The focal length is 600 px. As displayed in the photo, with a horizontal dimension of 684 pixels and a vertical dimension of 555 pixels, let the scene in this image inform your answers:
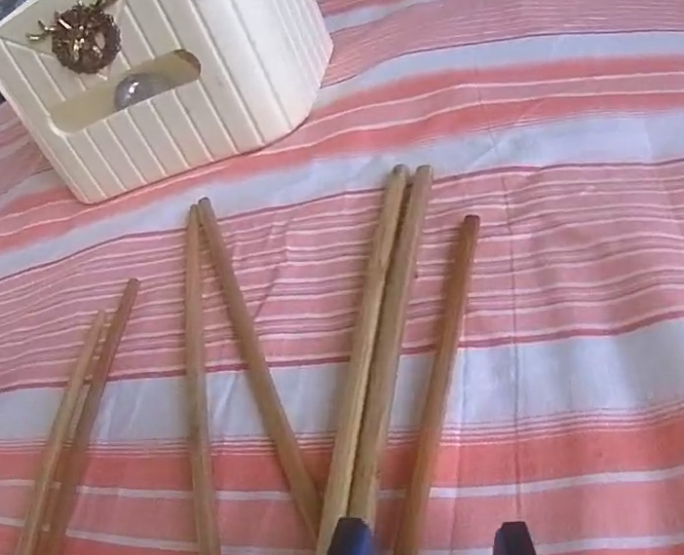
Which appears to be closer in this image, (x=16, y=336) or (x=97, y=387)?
(x=97, y=387)

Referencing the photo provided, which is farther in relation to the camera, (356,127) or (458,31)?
(458,31)

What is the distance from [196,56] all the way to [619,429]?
0.774 feet

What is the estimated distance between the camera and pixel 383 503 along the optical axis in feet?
0.483

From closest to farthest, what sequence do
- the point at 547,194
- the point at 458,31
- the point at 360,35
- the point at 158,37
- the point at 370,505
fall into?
1. the point at 370,505
2. the point at 547,194
3. the point at 158,37
4. the point at 458,31
5. the point at 360,35

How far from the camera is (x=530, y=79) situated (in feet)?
0.852

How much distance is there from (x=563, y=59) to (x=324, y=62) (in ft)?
0.456

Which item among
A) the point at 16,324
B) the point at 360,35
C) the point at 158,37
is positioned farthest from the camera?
the point at 360,35

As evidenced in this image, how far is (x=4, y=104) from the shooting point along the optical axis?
682 millimetres

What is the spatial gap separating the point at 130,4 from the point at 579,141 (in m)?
0.204

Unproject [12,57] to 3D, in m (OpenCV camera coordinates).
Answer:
(-0.173, -0.119, 0.263)

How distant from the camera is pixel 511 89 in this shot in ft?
0.847

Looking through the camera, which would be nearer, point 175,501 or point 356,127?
point 175,501

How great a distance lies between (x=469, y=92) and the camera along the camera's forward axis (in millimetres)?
266

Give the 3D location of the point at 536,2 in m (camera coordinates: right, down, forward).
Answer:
(0.107, -0.168, 0.317)

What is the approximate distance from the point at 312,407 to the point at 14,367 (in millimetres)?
169

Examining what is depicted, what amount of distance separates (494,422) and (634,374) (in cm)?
4.1

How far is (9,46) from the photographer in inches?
10.14

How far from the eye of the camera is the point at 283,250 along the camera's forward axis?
232 mm

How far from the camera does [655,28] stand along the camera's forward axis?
26.6 cm

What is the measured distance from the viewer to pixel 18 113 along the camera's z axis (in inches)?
11.48

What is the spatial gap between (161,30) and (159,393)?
0.164 meters

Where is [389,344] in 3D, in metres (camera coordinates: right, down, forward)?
(0.014, 0.020, 0.178)
